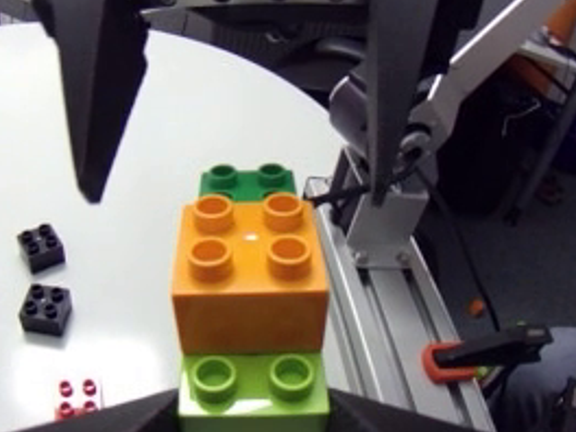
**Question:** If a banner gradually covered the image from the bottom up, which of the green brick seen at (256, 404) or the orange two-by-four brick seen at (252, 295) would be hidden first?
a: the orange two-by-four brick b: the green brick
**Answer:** b

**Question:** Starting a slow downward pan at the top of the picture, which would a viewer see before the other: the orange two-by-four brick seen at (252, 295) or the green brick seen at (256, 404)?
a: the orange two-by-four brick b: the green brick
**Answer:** a

